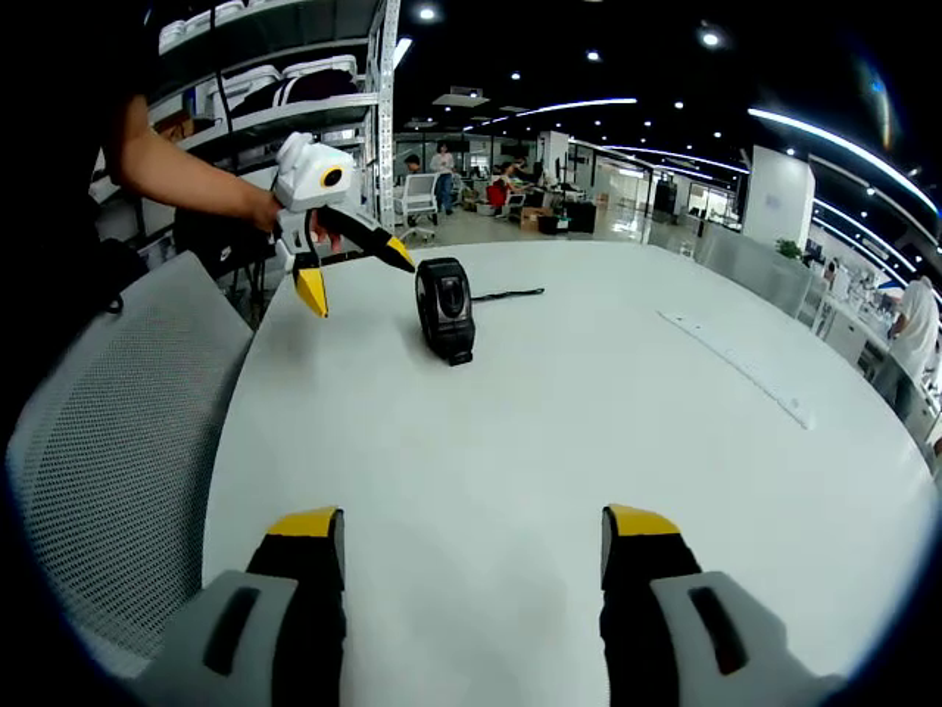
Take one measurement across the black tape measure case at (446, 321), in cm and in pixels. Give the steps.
True span: about 10.8 cm
Opposite edges: (438, 258), (452, 365)
Span in the image = sqrt((452 - 438)^2 + (365 - 258)^2) = 108 px
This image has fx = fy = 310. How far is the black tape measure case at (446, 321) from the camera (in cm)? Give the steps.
Distance from the camera = focal length * true span / span in the image = 310 * 10.8 / 108 = 31.0 cm
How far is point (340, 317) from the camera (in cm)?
39.0
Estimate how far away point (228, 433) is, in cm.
21.0
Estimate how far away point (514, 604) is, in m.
0.13
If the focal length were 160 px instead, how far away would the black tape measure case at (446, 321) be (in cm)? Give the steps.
Distance from the camera = focal length * true span / span in the image = 160 * 10.8 / 108 = 16.0 cm
